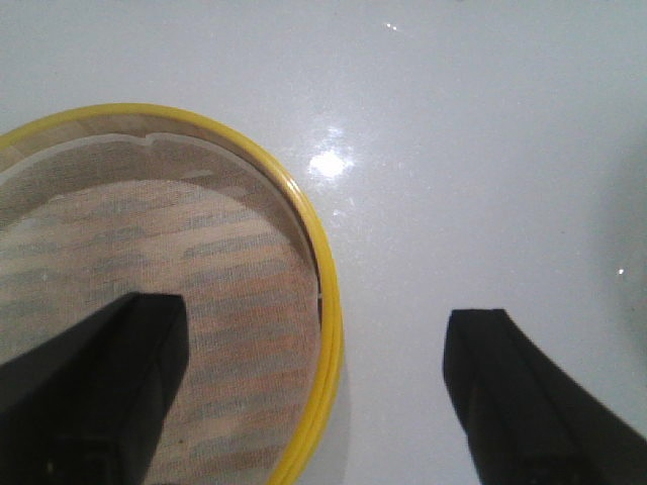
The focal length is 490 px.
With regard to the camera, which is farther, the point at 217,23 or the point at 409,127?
the point at 217,23

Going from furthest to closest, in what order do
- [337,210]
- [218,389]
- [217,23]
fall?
1. [217,23]
2. [337,210]
3. [218,389]

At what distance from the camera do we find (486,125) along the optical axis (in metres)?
0.319

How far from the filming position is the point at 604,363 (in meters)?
0.261

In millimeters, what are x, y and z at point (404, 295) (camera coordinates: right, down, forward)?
(46, 43, 281)

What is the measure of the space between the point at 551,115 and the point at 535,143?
24mm

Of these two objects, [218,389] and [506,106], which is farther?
[506,106]

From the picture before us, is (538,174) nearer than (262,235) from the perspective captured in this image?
No

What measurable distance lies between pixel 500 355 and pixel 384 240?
0.203 metres

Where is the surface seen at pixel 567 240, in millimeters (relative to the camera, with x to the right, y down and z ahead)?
(140, 12, 287)

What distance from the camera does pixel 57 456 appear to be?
0.074 metres

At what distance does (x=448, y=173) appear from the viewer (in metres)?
0.308

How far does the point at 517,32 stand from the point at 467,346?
0.311m

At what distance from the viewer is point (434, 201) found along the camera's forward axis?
302mm

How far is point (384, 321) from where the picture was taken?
10.89 inches

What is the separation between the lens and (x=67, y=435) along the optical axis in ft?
0.243

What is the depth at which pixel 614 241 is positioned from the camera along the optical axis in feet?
0.937

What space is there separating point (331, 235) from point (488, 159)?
110mm

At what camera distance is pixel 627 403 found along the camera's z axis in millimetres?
253

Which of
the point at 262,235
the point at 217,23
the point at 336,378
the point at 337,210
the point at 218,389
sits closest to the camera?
the point at 336,378

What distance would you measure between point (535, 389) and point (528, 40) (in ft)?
1.040

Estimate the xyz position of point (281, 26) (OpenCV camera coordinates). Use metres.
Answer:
(-0.031, -0.139, 0.359)

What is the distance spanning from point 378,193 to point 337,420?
132 mm
